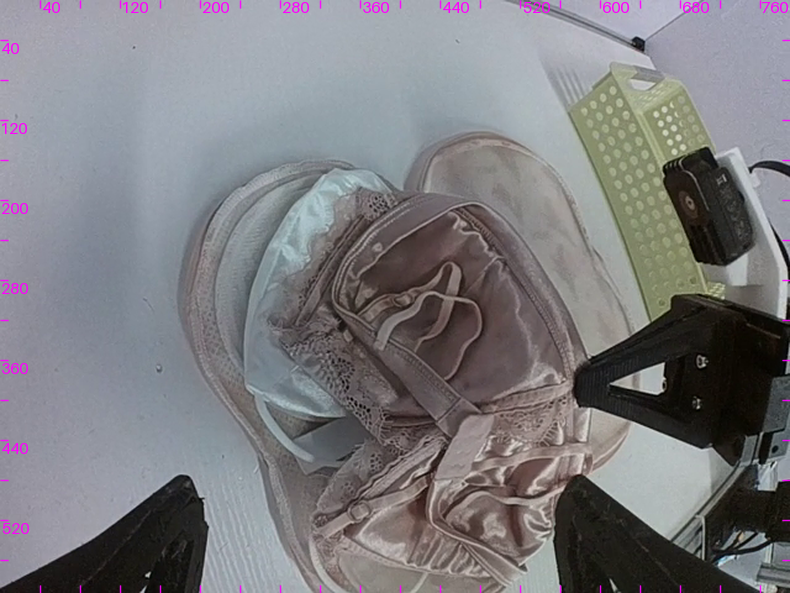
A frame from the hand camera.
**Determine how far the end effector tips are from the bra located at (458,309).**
4.9 in.

